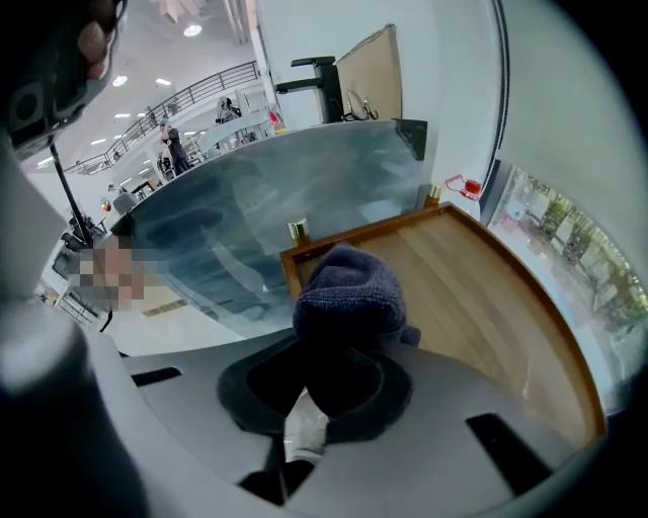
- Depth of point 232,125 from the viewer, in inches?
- 40.0 in
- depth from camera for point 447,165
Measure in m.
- 0.215 m
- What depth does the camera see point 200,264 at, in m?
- 0.213 m
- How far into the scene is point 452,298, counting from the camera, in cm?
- 12.7 cm
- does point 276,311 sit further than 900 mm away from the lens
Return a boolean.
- false
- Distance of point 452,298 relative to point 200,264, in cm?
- 34.6 cm
